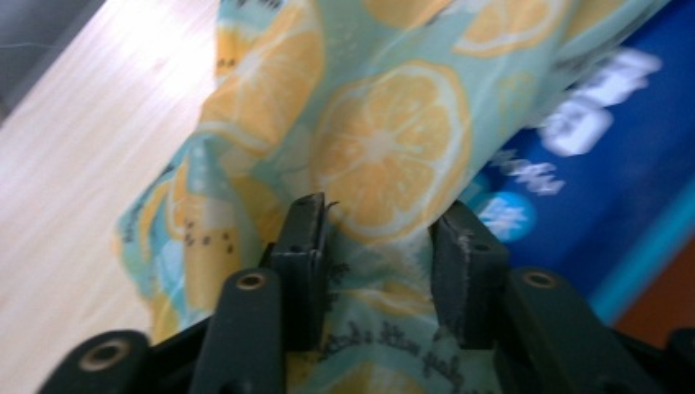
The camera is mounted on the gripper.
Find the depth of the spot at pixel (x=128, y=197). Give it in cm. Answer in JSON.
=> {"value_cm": 20.8}
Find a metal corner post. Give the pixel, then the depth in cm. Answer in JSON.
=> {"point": null, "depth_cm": null}
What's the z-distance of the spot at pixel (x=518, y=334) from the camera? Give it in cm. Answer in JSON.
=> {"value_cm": 6.2}
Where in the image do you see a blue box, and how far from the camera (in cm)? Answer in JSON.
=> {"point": [608, 164], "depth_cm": 10.0}
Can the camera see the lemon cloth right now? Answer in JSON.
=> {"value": true}
